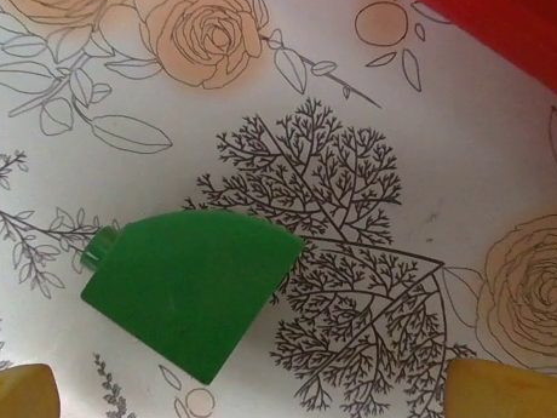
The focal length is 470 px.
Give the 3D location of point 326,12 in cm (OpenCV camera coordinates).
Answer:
(1.1, -4.8, 11.5)

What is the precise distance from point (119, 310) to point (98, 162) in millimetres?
45

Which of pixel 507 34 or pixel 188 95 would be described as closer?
pixel 507 34

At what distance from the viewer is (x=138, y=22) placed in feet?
0.372

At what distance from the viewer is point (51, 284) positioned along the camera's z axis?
11.4 cm

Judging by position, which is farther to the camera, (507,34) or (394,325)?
(394,325)

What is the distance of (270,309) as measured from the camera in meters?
0.116

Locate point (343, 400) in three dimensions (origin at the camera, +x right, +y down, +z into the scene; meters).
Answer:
(0.016, 0.047, 0.117)

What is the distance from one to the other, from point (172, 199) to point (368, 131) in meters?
0.050

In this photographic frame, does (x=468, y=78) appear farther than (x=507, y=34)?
Yes

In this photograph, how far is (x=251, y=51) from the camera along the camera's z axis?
0.115 m

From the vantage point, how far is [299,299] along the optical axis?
4.57 inches

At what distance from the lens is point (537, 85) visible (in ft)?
0.384

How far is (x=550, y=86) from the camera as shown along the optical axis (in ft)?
0.307

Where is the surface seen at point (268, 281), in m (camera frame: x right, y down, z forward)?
(-0.002, 0.013, 0.084)

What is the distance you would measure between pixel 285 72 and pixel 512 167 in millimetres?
60

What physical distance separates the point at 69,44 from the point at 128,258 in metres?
0.063

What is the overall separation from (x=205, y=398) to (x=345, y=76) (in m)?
0.086

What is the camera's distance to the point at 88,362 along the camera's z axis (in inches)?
4.50

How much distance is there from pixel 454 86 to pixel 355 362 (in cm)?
7.1

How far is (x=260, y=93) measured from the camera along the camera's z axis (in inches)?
4.52
